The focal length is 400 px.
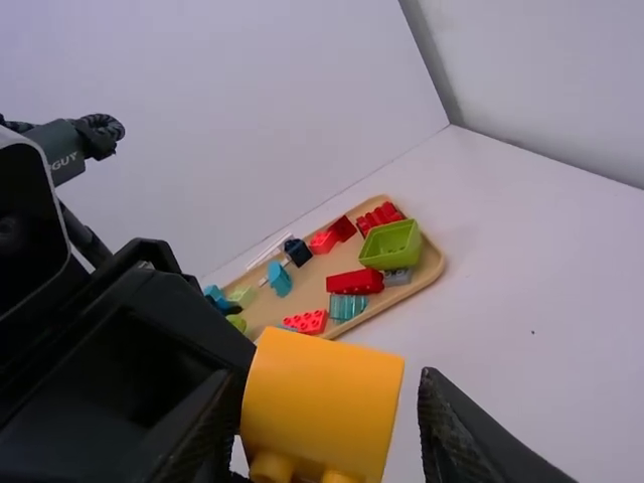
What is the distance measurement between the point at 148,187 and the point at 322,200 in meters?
0.333

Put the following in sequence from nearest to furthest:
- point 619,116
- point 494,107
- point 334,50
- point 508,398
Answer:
point 508,398 < point 619,116 < point 494,107 < point 334,50

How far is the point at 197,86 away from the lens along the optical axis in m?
0.676

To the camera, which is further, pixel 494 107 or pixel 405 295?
pixel 494 107

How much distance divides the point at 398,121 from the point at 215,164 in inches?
14.16

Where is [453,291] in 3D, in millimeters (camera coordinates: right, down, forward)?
(137, 48, 417)

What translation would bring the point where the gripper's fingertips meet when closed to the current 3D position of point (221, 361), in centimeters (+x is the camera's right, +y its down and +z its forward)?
(-2.9, -0.3, 1.4)

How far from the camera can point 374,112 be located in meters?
0.748

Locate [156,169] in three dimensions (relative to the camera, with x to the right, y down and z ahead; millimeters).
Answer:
(-307, -141, 723)

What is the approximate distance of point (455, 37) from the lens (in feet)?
2.039

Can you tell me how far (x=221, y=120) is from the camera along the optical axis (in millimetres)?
707

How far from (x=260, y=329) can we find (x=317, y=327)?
0.117m

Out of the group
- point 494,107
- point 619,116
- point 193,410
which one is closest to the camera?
point 193,410

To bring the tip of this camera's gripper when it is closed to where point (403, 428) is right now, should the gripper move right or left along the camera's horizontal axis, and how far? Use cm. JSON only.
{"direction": "right", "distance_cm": 6.5}

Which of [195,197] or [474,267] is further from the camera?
[195,197]

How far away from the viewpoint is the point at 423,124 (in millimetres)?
775

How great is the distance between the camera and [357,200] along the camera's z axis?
2.380ft

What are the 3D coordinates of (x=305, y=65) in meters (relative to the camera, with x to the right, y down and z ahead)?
(-0.032, -0.318, 0.692)

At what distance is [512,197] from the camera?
490mm

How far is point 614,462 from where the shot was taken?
23.4cm

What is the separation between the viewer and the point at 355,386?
0.262 ft

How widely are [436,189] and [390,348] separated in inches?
11.88

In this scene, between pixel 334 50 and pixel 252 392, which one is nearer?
pixel 252 392

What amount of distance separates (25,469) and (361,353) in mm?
75

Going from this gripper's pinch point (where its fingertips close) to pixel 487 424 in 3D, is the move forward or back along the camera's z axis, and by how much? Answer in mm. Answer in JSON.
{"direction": "back", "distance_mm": 29}

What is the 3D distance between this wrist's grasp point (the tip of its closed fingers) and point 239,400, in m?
0.023

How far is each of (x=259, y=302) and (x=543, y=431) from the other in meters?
0.428
